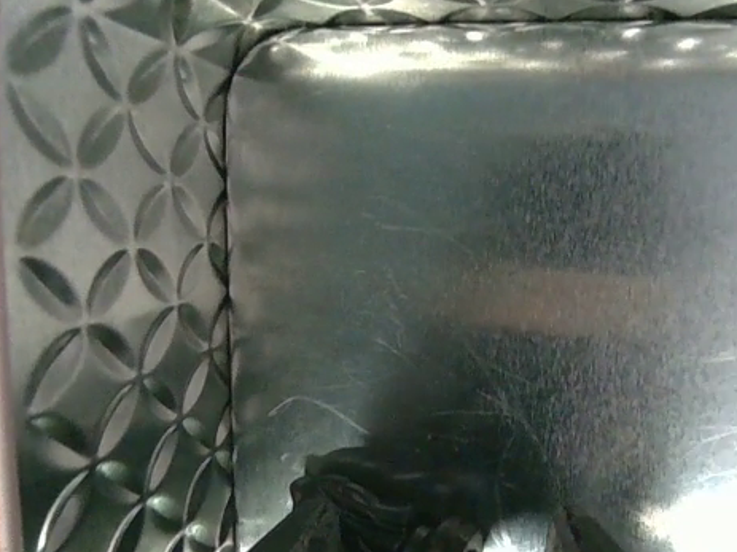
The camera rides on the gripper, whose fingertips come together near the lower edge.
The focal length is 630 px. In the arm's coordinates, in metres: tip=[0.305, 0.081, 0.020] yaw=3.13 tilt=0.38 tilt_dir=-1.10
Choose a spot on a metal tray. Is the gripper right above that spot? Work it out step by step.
Metal tray: pixel (643, 245)
Where the gripper would land: (453, 518)
Error right in the picture ≈ 0.028 m
Error up in the picture ≈ 0.043 m
Picture right, in the arm's axes = (cos(yaw), sin(yaw)) = (cos(3.13), sin(3.13)) = (-1.000, 0.012)
Picture up, in the arm's axes = (-sin(yaw), cos(yaw)) = (-0.012, -1.000)
Move = error right × picture right + error up × picture up = 0.028 × (-1.000, 0.012) + 0.043 × (-0.012, -1.000) = (-0.029, -0.043) m
New position = tip + move = (0.305, 0.081) + (-0.029, -0.043) = (0.276, 0.038) m
Distance to move = √((-0.029)² + (-0.043)²) = 0.052 m
Lined up (within 0.02 m)? 0.052 ≥ 0.02, so no
